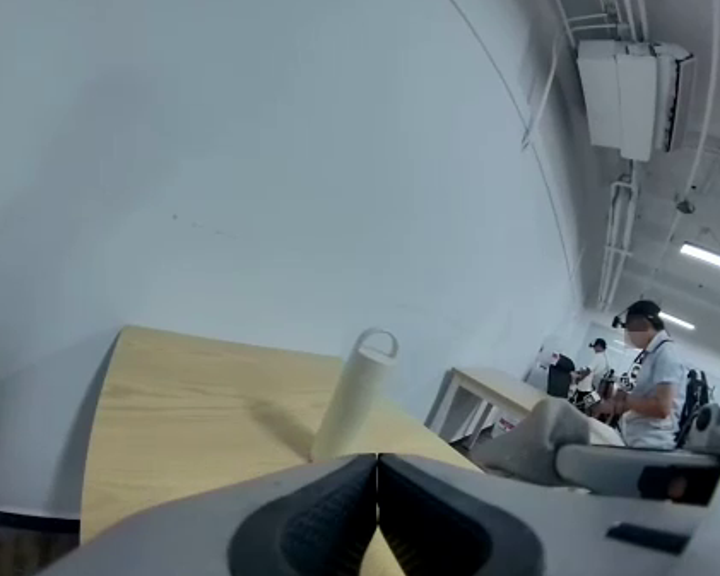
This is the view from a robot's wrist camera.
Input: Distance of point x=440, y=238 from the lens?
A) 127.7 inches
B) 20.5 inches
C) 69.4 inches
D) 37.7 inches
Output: D)
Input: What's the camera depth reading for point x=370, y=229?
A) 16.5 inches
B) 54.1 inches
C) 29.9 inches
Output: C)
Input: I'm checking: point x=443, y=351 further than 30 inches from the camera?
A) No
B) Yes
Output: B)
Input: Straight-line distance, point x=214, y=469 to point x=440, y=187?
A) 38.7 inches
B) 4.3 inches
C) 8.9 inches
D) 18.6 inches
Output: A)
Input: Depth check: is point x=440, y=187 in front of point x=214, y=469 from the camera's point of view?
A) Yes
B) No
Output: B)
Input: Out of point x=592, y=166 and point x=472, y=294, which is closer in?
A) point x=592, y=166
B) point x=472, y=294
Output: B)
